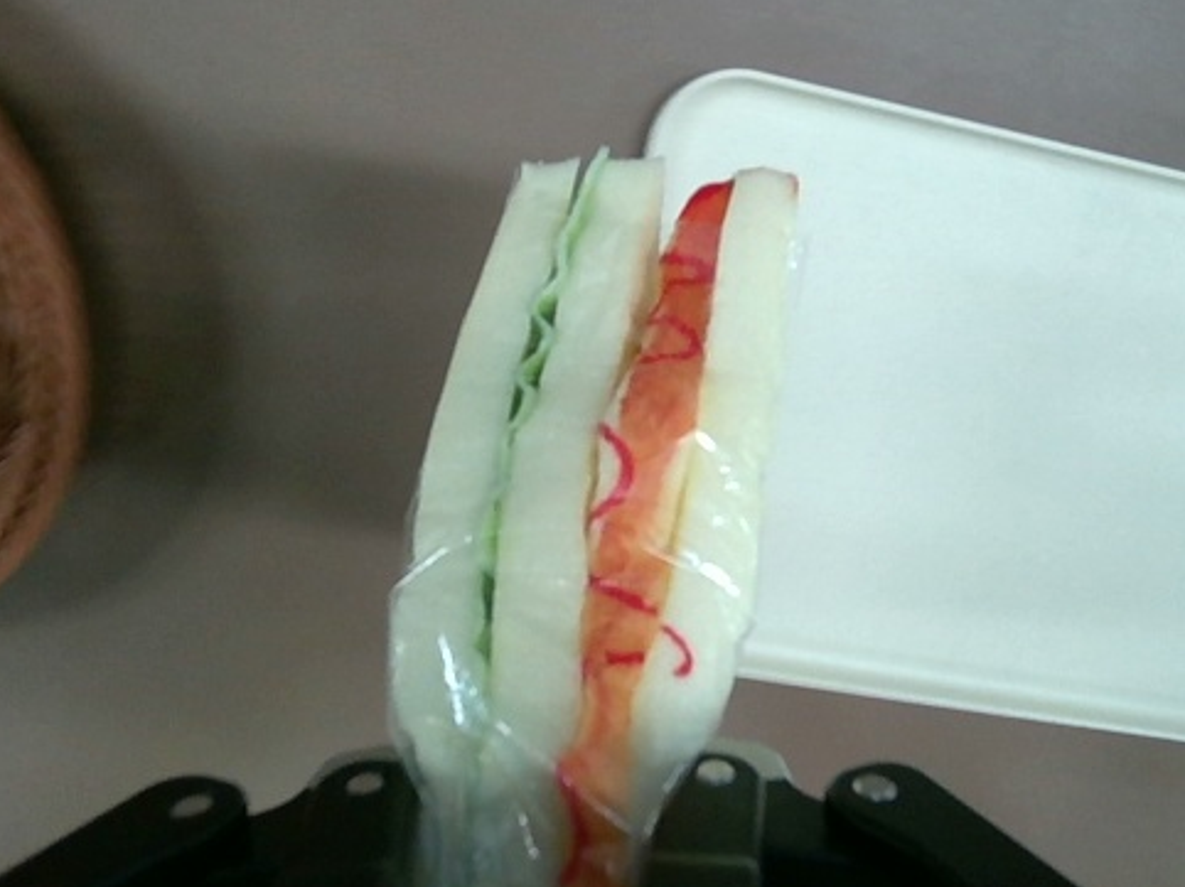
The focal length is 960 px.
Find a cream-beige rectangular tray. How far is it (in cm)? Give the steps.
Pixel: (1117, 411)
Edge pixels: (953, 706), (1083, 151)
Apparent span = sqrt((1083 - 953)^2 + (706 - 151)^2) = 570 px
Physical span ≈ 26.9 cm
Depth = focal length * physical span / apparent span = 960 * 26.9 / 570 = 45.3 cm
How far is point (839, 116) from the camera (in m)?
0.378
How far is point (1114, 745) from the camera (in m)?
0.486
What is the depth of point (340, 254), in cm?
38.8
